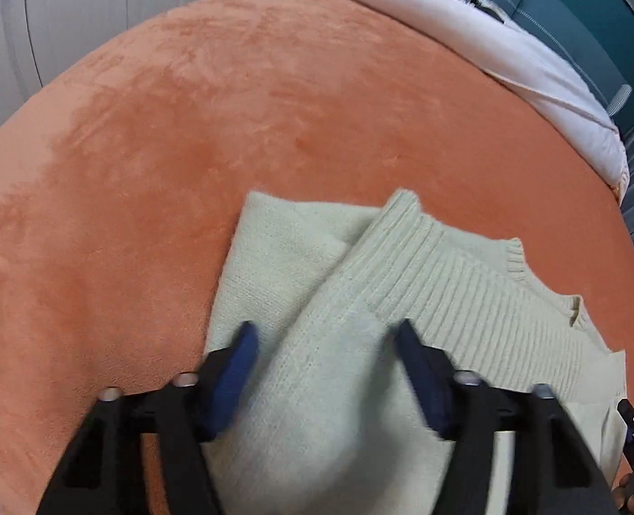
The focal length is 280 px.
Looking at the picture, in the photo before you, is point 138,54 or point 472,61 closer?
point 138,54

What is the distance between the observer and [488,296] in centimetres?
17.2

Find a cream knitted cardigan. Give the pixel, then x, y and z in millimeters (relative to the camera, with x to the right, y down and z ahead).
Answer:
(326,319), at (4, 27, 121)

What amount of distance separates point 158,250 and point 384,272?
121 mm

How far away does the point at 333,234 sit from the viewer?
15.0 centimetres

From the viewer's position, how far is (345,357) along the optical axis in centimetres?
11.9

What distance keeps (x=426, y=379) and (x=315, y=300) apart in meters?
0.06

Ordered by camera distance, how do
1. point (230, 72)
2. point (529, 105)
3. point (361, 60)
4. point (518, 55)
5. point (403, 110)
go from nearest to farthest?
point (230, 72)
point (403, 110)
point (361, 60)
point (518, 55)
point (529, 105)

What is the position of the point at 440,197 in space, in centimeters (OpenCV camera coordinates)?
(10.7, -5.2, 22.3)

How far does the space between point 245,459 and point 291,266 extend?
0.09 metres

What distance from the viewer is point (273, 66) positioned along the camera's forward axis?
0.23 m

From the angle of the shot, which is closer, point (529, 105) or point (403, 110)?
point (403, 110)

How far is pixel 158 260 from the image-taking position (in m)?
0.13

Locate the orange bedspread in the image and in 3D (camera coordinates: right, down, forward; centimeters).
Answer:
[236,115], at (-6.3, -10.9, 19.0)

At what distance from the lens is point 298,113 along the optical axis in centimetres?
21.2

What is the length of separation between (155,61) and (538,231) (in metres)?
0.47

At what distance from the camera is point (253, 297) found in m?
0.12

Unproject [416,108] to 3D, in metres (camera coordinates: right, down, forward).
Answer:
(0.117, -0.177, 0.283)

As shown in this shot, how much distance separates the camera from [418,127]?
263 millimetres
